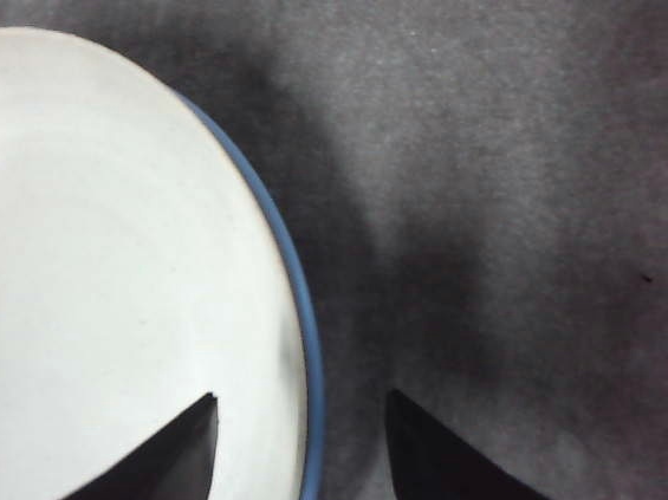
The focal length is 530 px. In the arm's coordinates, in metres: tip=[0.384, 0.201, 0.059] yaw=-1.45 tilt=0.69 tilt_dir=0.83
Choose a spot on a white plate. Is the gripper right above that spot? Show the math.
White plate: at (102, 283)
Spot straight below the gripper: (303, 409)
Offset right in the image ≈ -0.075 m
Offset up in the image ≈ 0.034 m
Image right, in the arm's axes = (cos(yaw), sin(yaw)) = (cos(-1.45), sin(-1.45)) = (0.121, -0.993)
Image up, in the arm's axes = (-sin(yaw), cos(yaw)) = (0.993, 0.121)
Move = offset right × image right + offset up × image up = -0.075 × (0.121, -0.993) + 0.034 × (0.993, 0.121) = (0.025, 0.079) m
New position = tip + move = (0.384, 0.201) + (0.025, 0.079) = (0.409, 0.280) m
Distance to move = √(0.025² + 0.079²) = 0.083 m
Lined up (within 0.02 m)? 0.083 ≥ 0.02, so no
